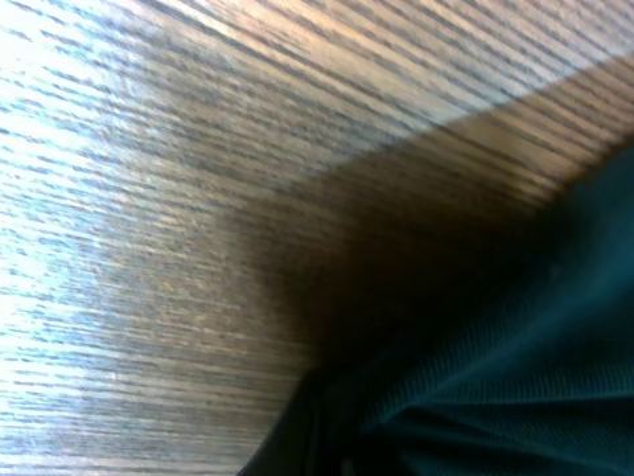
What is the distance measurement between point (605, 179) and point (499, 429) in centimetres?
6.6

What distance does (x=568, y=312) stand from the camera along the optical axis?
97 mm

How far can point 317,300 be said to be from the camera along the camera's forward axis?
95mm

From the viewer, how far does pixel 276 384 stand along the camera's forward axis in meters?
0.099

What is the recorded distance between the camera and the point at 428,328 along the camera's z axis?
96 millimetres

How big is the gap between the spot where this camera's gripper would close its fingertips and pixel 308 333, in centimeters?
1.3

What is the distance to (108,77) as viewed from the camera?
7.2 centimetres

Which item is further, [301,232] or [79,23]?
[301,232]

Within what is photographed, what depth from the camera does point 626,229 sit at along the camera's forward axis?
0.309ft

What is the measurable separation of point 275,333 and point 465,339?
0.041 meters

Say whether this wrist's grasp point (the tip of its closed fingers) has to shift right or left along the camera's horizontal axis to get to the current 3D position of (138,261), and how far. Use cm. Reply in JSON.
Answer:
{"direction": "left", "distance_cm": 3.6}

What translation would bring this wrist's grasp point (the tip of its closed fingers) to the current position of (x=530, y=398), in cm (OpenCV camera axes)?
(4.9, 0.5, 0.6)

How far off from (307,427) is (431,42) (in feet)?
0.244

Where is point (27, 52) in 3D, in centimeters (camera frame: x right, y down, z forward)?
(-4.5, -2.9, 6.8)

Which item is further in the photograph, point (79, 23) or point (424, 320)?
point (424, 320)

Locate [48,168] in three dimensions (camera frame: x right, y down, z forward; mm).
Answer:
(-45, -12, 73)

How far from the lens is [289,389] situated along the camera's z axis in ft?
0.331

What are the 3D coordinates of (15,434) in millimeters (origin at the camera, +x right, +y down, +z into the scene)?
(-60, 39, 87)

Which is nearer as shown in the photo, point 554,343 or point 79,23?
point 79,23

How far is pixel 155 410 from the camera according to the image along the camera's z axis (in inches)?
3.67

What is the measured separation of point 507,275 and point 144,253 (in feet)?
0.253

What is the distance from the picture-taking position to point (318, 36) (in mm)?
78
